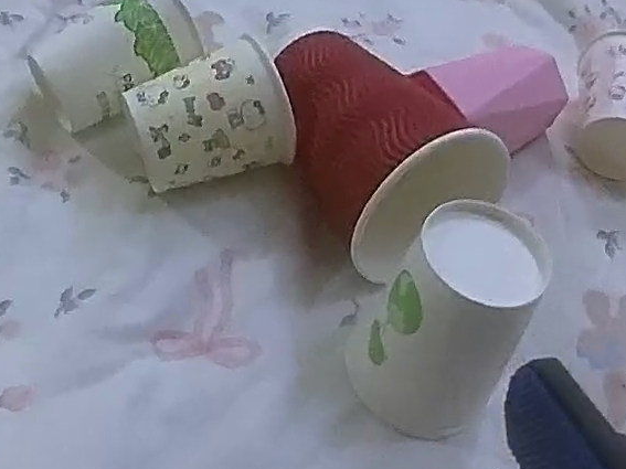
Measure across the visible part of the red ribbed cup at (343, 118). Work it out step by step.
True size ≈ 6.8 cm
Edge pixels: (295, 167), (395, 68)
Size in the image = √((395 − 295)² + (167 − 68)²) = 141 px
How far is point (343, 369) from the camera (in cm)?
28.1
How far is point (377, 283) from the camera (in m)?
0.308
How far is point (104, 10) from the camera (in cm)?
35.5
